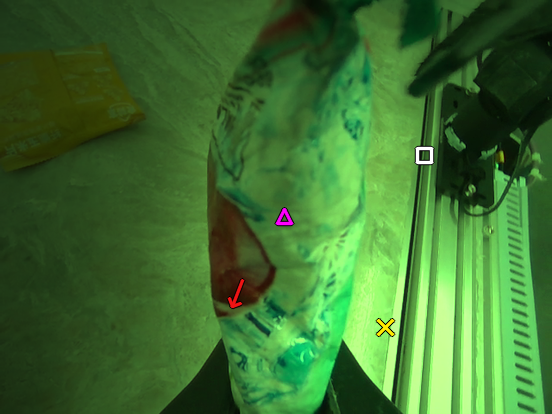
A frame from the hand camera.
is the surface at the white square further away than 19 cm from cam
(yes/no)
Yes.
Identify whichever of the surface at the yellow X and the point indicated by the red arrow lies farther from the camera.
The surface at the yellow X.
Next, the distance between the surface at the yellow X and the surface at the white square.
About 23 cm.
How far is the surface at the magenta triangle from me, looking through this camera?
About 6 cm.
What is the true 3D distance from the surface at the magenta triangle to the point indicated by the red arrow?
About 2 cm.
